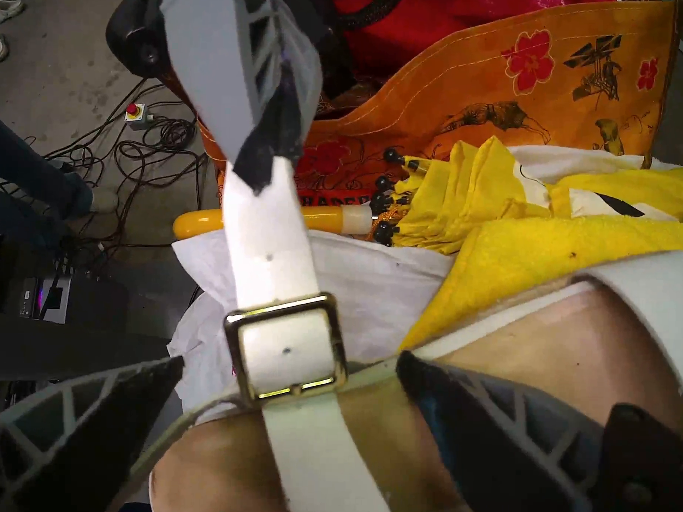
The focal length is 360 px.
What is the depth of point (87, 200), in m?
1.242
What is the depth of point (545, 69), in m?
0.199
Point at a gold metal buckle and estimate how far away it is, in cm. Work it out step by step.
Position in the image: (324, 300)
Edges: (231, 360), (341, 337)
Apparent size = √((341 − 231)² + (360 − 337)²) = 112 px
True size ≈ 2.9 cm
Depth = focal length × true size ÷ apparent size = 360 × 2.9 ÷ 112 = 9.3 cm
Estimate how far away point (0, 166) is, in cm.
89.8
